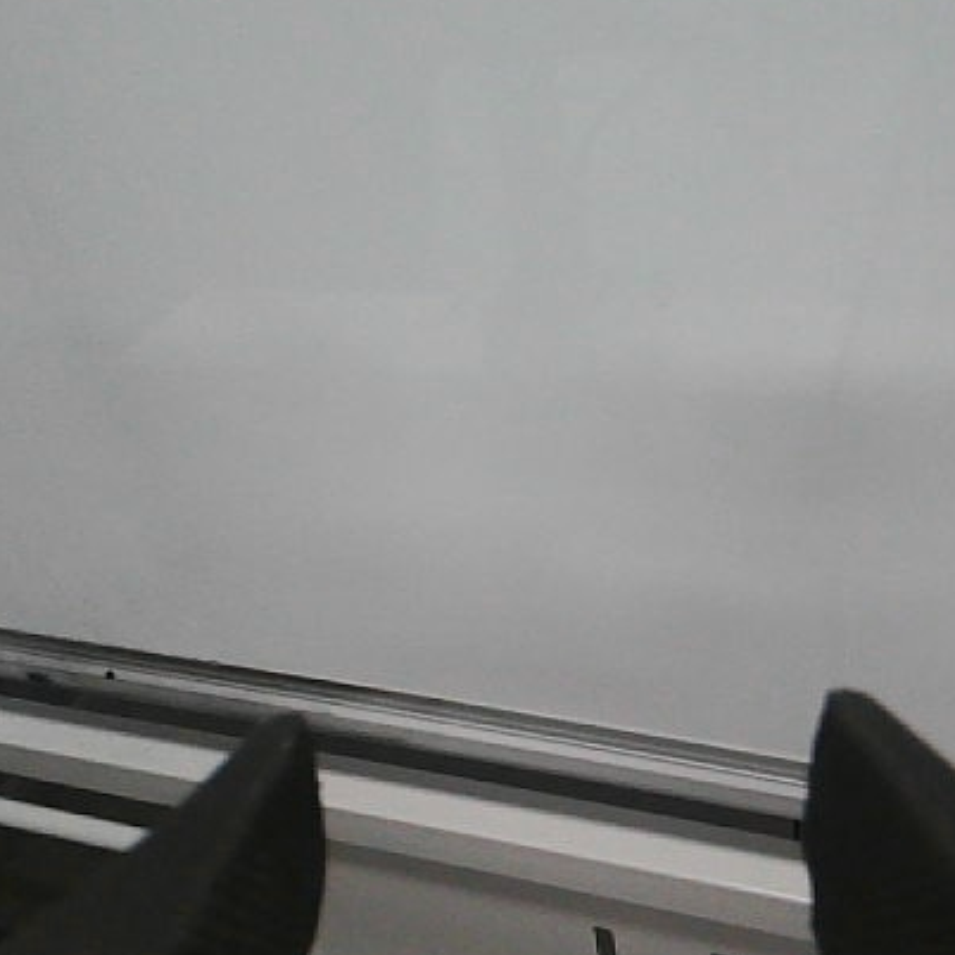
wrist cam up-down from the tool axis to the whiteboard seen at x=559, y=286: 0.02 metres up
the whiteboard seen at x=559, y=286 distance along gripper axis: 0.14 metres
